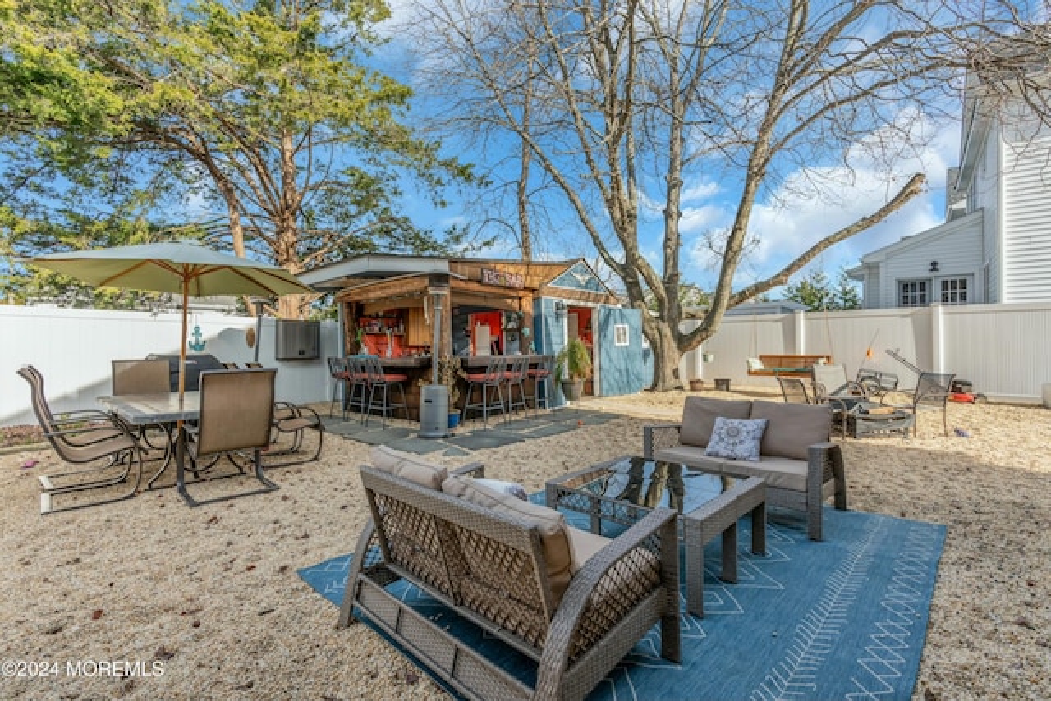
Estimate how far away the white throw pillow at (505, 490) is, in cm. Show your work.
Edges: (475, 478), (528, 496)
Real size ≈ 23.8 cm
Size in pixels = √((528 - 475)² + (496 - 478)²) = 56 px
Focal length ≈ 490 px
Depth = focal length · real size / size in pixels = 490 · 23.8 / 56 = 208.2 cm
